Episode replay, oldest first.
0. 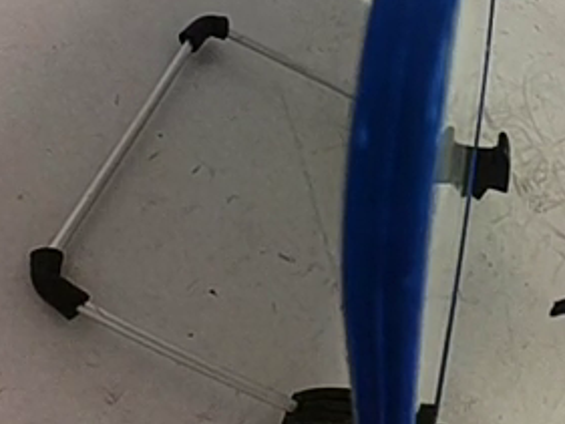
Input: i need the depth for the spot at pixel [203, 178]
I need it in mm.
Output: 279
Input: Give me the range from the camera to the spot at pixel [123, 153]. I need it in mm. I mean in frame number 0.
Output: 268
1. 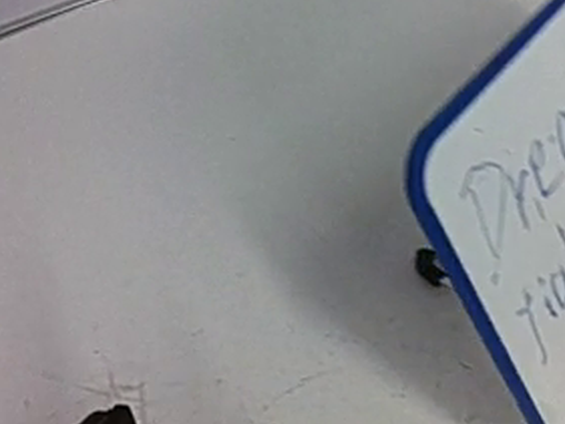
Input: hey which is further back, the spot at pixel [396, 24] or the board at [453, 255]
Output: spot at pixel [396, 24]
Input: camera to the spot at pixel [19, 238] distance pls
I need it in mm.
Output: 456
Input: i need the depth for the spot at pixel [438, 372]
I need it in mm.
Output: 378
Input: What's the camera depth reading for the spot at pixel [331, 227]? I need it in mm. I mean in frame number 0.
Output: 293
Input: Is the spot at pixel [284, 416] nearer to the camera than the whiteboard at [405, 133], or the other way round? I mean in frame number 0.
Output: whiteboard at [405, 133]
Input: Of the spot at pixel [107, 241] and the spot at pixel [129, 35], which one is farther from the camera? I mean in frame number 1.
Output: spot at pixel [129, 35]
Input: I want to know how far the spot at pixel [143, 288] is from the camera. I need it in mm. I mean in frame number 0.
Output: 244
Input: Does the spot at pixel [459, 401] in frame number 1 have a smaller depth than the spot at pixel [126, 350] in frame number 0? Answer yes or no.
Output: No
